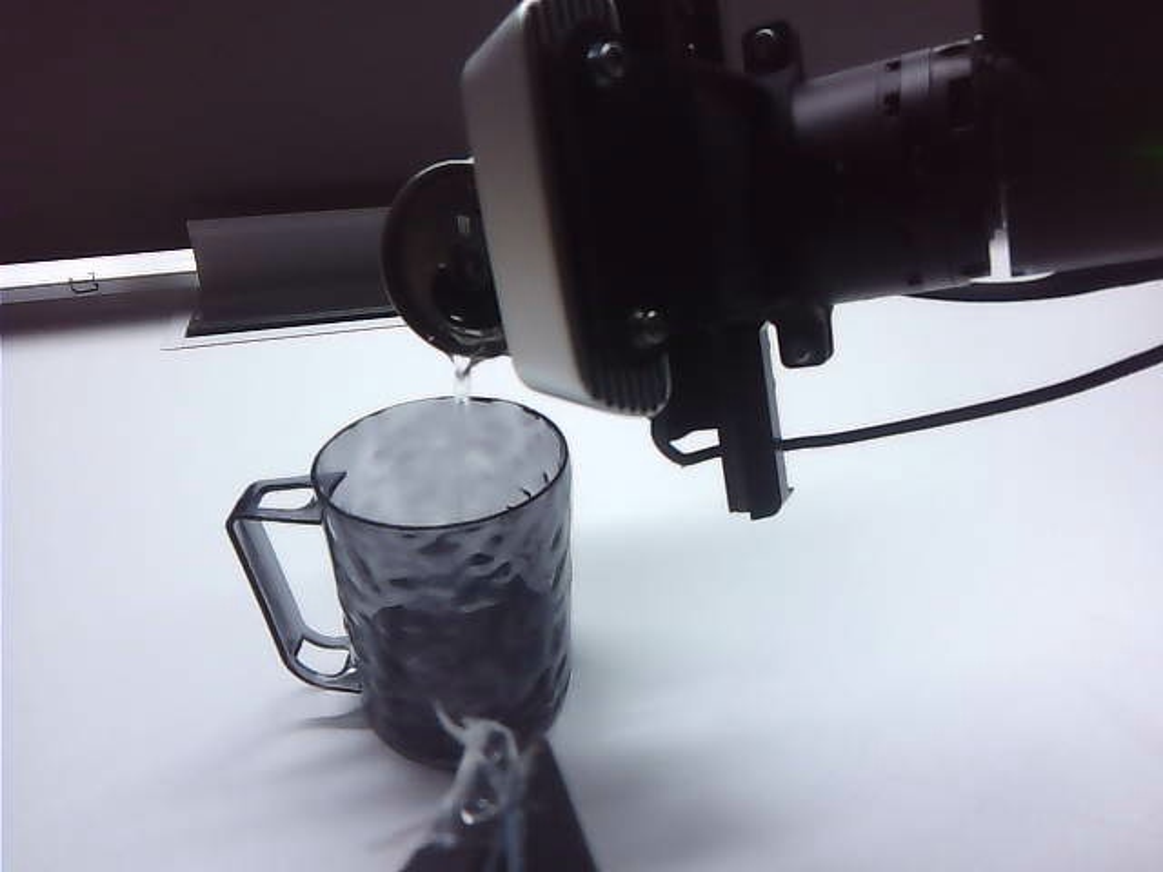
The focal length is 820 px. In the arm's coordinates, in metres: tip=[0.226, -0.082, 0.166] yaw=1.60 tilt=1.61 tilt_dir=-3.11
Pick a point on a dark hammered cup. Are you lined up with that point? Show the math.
Dark hammered cup: at (455, 607)
Where the gripper would land if lowered vertically: below the image
Offset right in the image ~ -0.036 m
Offset up in the image ~ 0.120 m
Image right, in the arm's axes = (cos(yaw), sin(yaw)) = (cos(1.60), sin(1.60)) = (-0.029, 1.000)
Image up, in the arm's axes = (-sin(yaw), cos(yaw)) = (-1.000, -0.029)
Move = offset right * image right + offset up * image up = -0.036 * (-0.029, 1.000) + 0.120 * (-1.000, -0.029) = (-0.119, -0.039) m
Target = tip + move = (0.226, -0.082) + (-0.119, -0.039) = (0.107, -0.121) m
Distance to move = sqrt((-0.119)**2 + (-0.039)**2) = 0.125 m
Lined up (within 0.02 m)? 0.125 >= 0.02, so no
